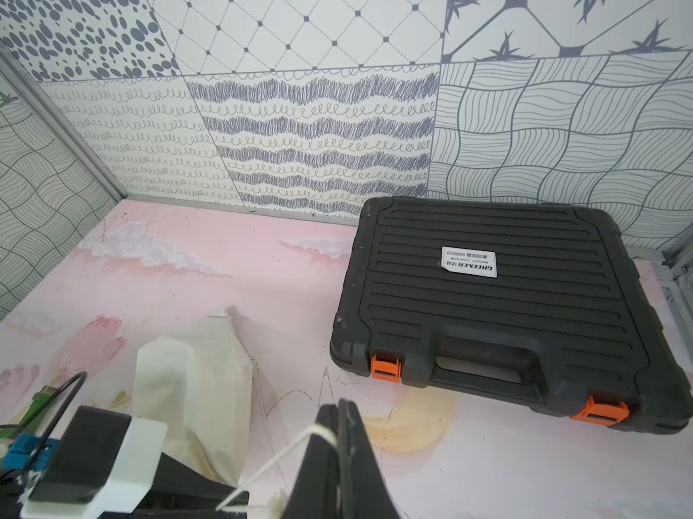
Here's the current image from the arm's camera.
Compute the depth of pixel (270, 296) in camera coordinates. In cm, please. 51.0 cm
Pixel (121, 229) — depth? In cm, please. 66.9 cm
Which is the more faraway one, pixel (481, 260) or pixel (19, 252)? pixel (19, 252)
how far away is pixel (121, 229) from pixel (615, 433)
In cm, please. 93.7 cm
